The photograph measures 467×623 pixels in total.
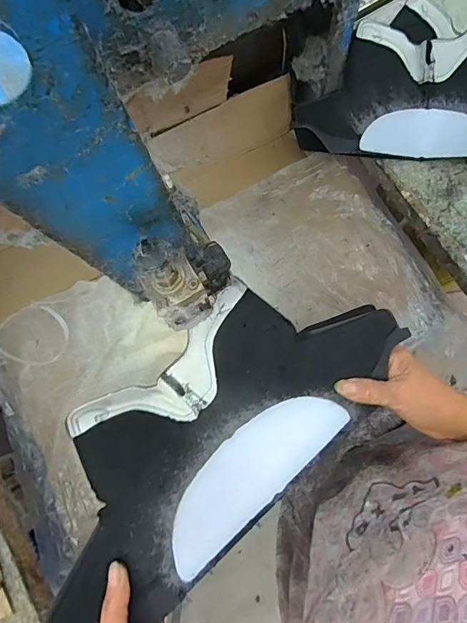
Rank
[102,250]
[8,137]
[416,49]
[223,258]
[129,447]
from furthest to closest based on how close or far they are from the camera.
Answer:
[416,49], [129,447], [223,258], [102,250], [8,137]

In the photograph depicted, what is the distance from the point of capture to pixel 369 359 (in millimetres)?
389

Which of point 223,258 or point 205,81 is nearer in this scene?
point 223,258

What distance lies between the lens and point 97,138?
0.150m

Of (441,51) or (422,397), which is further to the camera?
(441,51)

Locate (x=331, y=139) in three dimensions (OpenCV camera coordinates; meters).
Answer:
(0.145, -0.254, 0.583)

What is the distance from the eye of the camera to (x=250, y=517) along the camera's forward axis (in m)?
0.390

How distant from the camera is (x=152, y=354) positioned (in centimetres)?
65.9

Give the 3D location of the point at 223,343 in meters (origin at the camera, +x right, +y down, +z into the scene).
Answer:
(-0.009, 0.030, 0.433)

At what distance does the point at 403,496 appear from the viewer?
0.340 m

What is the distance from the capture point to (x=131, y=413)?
1.443 ft

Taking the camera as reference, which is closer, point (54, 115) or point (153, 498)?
point (54, 115)

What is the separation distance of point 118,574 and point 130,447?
0.099 meters

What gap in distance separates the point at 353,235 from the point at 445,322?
196 millimetres

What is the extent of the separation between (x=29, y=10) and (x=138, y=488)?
0.379 metres

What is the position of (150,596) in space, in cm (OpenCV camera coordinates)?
(-6.6, 22.9, 36.6)

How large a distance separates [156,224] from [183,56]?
19.5 cm

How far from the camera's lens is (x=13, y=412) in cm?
65.3

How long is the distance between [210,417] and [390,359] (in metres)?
0.181

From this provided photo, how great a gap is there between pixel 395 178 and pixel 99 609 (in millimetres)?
609

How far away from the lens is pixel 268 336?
418 millimetres

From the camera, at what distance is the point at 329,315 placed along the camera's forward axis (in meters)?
0.649

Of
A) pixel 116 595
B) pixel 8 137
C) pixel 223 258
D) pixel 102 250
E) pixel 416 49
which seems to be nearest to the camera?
pixel 8 137
